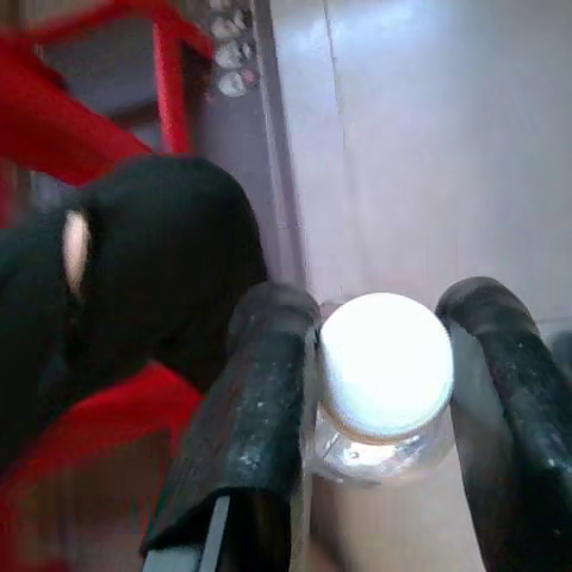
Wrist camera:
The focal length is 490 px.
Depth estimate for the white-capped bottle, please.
about 8.6 cm
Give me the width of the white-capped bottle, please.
about 2.2 cm
